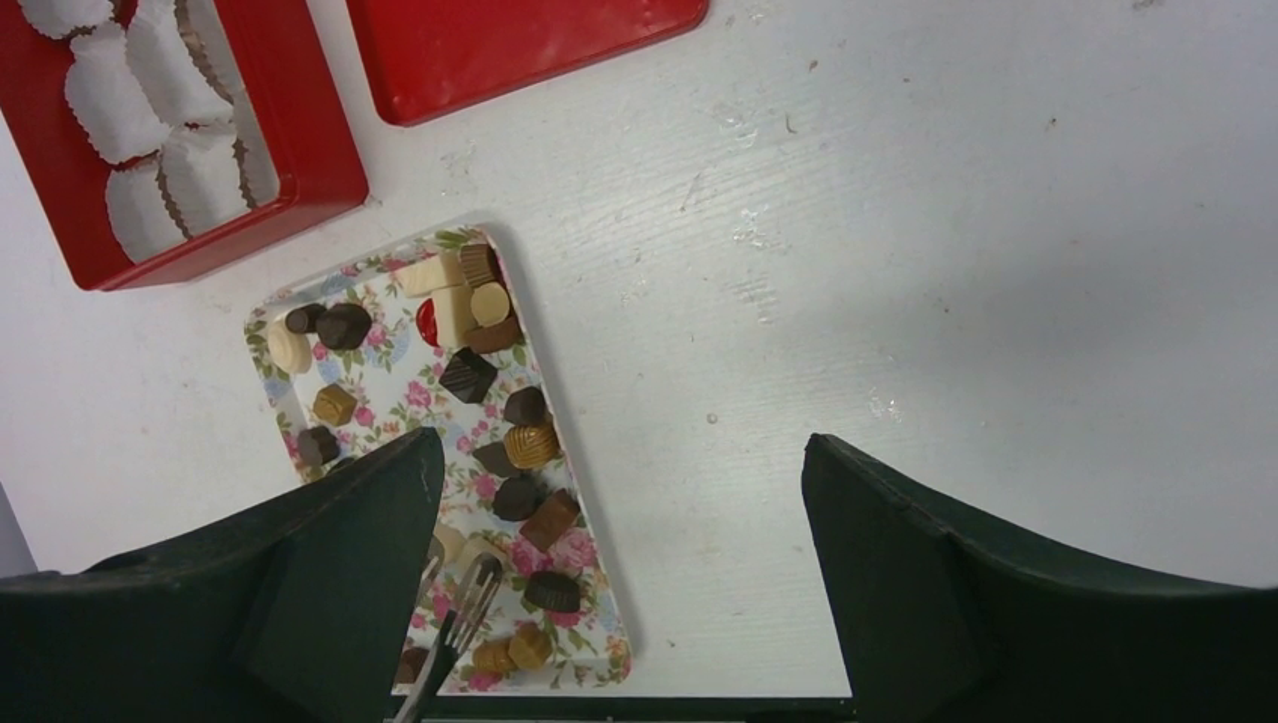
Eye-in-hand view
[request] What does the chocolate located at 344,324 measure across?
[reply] Approximately 3.3 cm.
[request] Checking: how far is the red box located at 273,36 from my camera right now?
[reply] The red box located at 273,36 sits about 35.8 cm away.
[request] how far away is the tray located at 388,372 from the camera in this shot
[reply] Roughly 42.6 cm from the viewpoint.
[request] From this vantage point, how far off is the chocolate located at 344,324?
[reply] The camera is 41.4 cm from the chocolate located at 344,324.
